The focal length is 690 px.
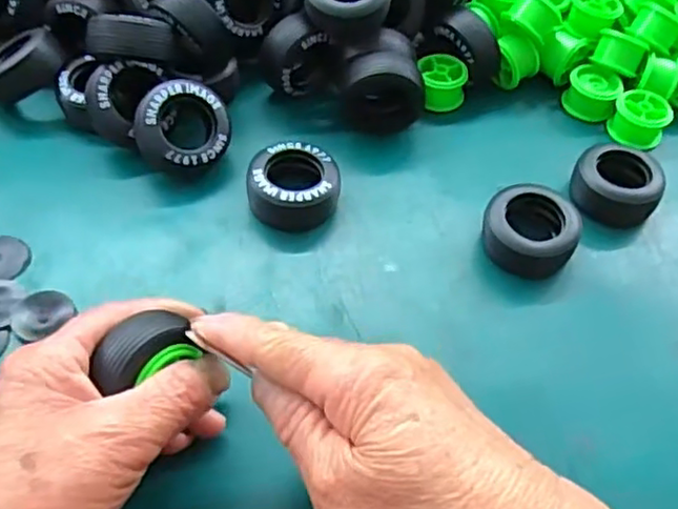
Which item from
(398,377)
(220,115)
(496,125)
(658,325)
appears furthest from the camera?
(496,125)

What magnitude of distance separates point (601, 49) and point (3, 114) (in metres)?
0.373

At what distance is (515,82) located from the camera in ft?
1.436

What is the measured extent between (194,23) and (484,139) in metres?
0.186

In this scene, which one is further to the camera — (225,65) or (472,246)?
(225,65)

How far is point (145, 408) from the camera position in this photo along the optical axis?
236 mm

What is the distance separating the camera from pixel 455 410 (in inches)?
8.63

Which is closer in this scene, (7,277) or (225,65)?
(7,277)

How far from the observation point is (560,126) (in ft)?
1.444

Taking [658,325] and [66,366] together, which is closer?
[66,366]

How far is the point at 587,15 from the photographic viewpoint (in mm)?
444

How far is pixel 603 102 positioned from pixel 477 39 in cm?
9.0

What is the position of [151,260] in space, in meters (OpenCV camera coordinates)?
(-0.095, 0.003, 0.356)

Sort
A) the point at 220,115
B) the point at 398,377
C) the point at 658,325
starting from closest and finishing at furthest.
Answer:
the point at 398,377
the point at 658,325
the point at 220,115

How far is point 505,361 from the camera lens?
0.327 m

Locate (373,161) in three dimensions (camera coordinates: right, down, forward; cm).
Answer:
(2.0, -5.5, 40.4)

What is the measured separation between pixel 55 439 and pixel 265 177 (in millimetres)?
181

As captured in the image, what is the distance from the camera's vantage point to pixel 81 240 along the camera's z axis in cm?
36.1

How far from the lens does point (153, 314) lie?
10.68 inches

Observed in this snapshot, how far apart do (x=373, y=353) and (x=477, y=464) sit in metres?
0.047

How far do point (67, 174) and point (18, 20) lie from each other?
11.2cm

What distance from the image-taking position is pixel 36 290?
340 mm

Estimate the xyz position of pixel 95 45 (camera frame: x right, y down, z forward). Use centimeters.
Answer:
(-13.2, -11.3, 38.1)
